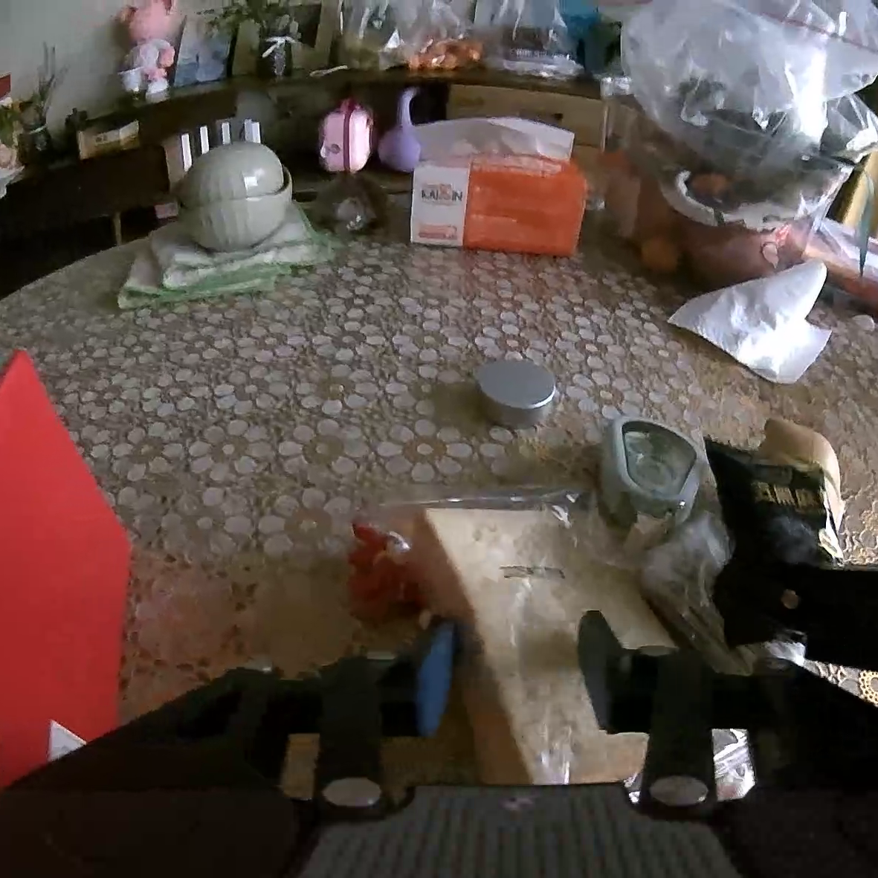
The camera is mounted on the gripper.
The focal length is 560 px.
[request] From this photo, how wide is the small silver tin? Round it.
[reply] Maybe 0.04 m.
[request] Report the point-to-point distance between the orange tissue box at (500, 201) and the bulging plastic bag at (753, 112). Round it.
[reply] I'd say 0.20 m.
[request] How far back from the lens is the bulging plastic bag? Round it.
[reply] Somewhere near 0.29 m.
